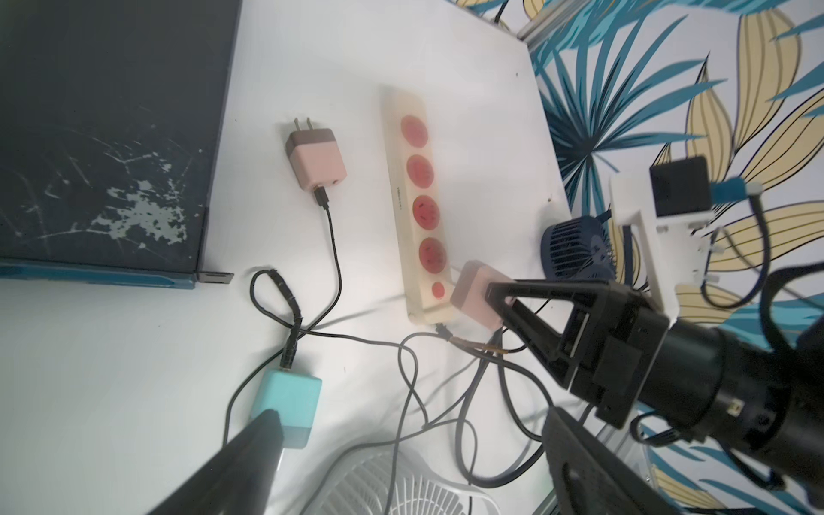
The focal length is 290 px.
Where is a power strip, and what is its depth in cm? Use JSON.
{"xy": [422, 238], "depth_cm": 30.7}
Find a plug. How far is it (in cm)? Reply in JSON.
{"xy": [313, 152], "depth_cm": 25.7}
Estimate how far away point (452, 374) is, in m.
0.33
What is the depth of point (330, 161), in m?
0.27
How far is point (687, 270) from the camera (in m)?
0.18
